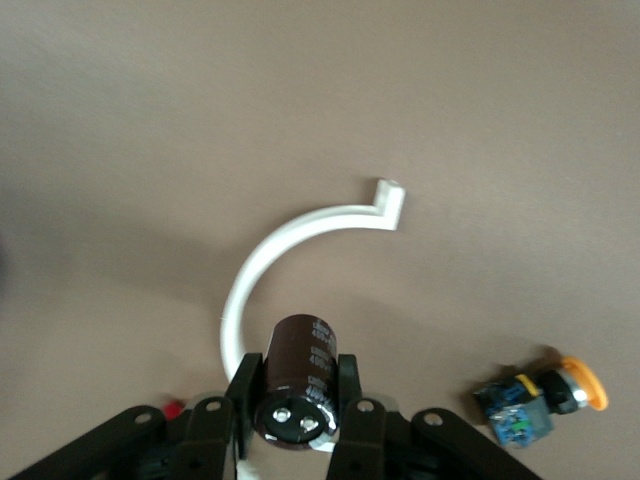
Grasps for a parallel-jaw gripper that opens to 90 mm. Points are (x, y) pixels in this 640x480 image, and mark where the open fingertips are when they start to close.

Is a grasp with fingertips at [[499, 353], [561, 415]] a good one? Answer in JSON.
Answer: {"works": true}

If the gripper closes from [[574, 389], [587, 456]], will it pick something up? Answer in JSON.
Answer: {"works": false, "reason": "finger_hits_object"}

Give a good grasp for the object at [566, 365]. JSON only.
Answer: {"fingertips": [[551, 333], [572, 419]]}

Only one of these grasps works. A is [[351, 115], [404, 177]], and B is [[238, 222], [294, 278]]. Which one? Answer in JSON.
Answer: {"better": "B", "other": "slips"}

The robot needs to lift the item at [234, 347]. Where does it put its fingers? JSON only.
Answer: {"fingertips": [[257, 223], [294, 260]]}

